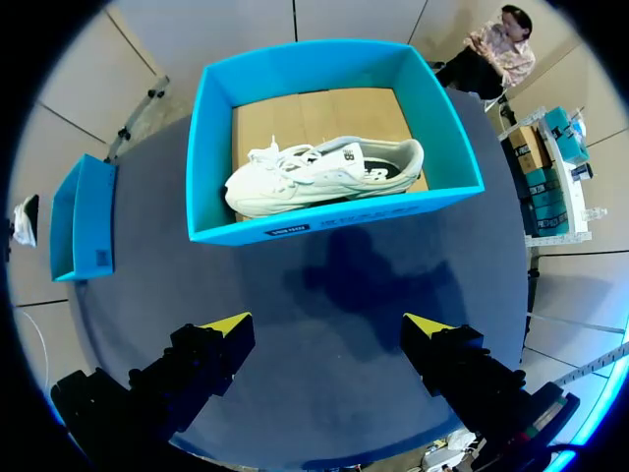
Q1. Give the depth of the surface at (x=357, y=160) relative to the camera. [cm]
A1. 23.3 cm

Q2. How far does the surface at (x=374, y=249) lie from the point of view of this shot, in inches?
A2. 13.5 in

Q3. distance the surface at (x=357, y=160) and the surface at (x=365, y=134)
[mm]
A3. 163 mm

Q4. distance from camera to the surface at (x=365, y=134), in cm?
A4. 35.0 cm

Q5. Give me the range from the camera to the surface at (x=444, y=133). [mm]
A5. 255 mm

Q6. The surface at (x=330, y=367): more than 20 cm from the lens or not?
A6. yes

